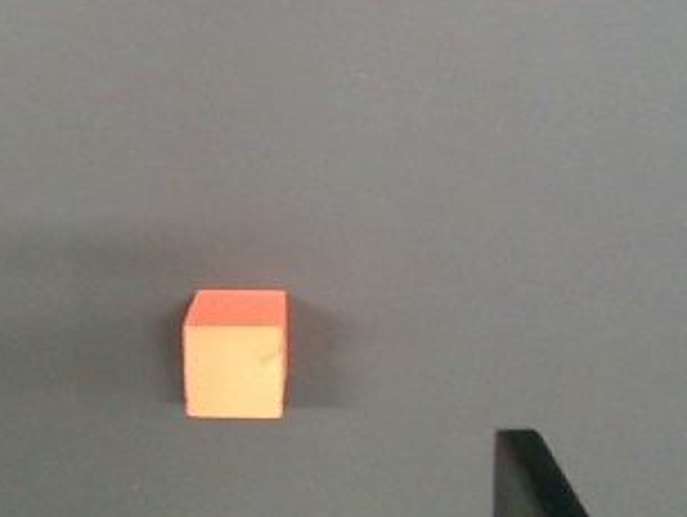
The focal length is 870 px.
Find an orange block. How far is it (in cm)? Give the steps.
Pixel: (236, 329)
Opposite edges: (234, 291), (234, 416)
Apparent span = 416 - 291 = 125 px
Real span ~ 8.1 cm
Depth = focal length * real span / apparent span = 870 * 8.1 / 125 = 56.4 cm
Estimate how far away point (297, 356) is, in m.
0.599
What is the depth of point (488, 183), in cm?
56.7
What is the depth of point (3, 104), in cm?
57.1
